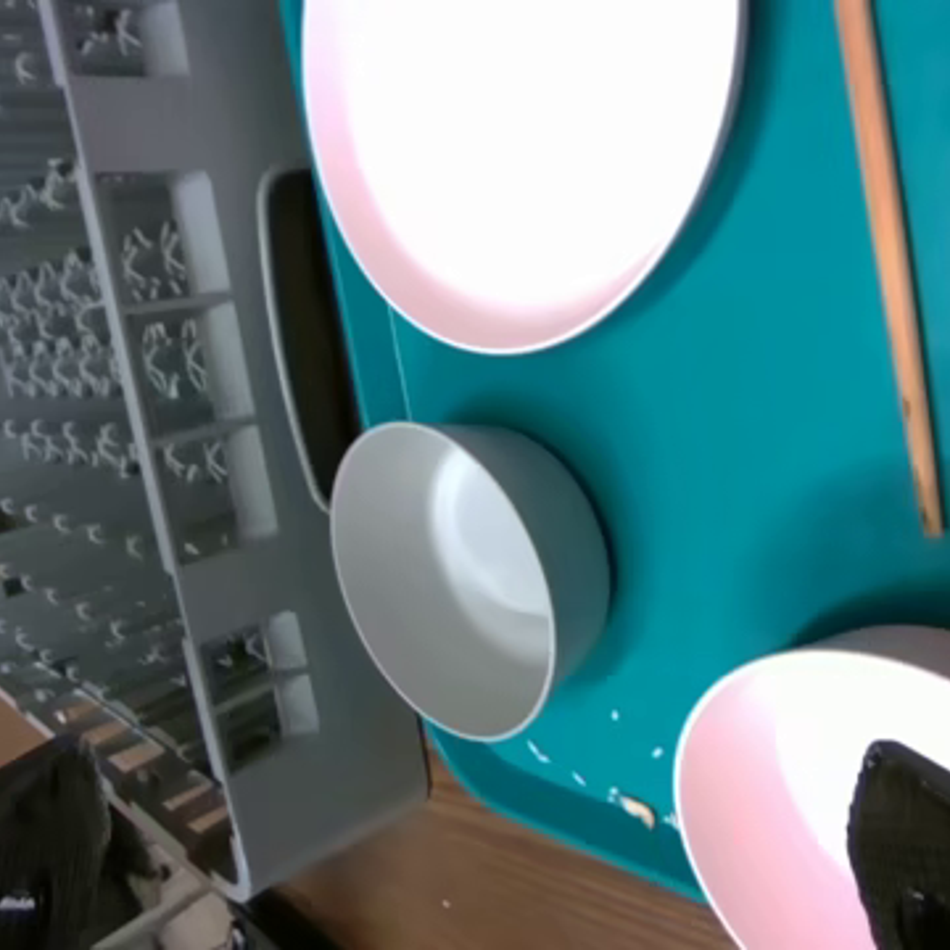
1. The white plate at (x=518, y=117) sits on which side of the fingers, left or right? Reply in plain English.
Right.
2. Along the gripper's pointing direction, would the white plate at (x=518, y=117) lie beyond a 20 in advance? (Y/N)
N
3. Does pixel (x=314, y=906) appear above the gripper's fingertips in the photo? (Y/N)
N.
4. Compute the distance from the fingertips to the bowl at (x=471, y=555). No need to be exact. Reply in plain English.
That's about 10 in.
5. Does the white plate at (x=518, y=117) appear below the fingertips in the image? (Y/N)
N.
